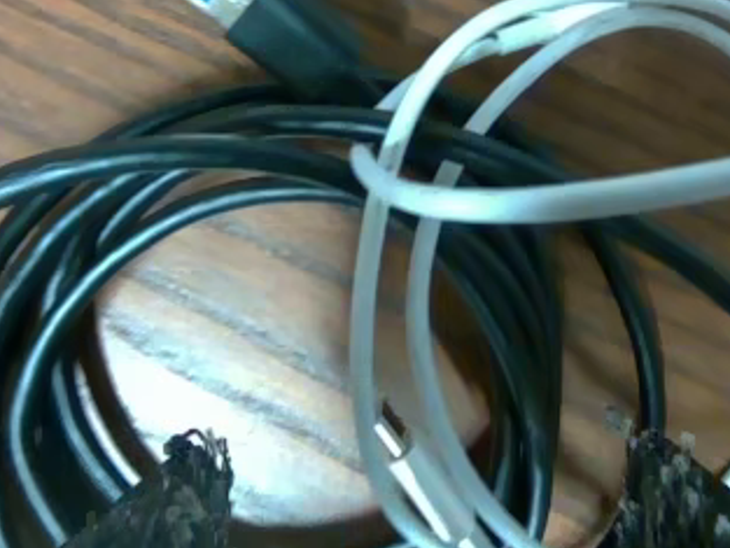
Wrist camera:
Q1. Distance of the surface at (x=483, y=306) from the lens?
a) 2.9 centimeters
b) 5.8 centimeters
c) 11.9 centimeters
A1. c) 11.9 centimeters

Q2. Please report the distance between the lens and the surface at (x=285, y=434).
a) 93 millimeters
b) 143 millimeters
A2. b) 143 millimeters

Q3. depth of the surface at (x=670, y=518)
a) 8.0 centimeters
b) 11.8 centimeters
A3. a) 8.0 centimeters

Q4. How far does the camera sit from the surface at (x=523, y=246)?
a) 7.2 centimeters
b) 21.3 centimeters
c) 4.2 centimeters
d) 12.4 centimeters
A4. d) 12.4 centimeters

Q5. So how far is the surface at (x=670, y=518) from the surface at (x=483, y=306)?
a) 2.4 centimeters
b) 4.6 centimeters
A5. b) 4.6 centimeters

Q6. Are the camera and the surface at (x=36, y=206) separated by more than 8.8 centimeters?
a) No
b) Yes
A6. b) Yes

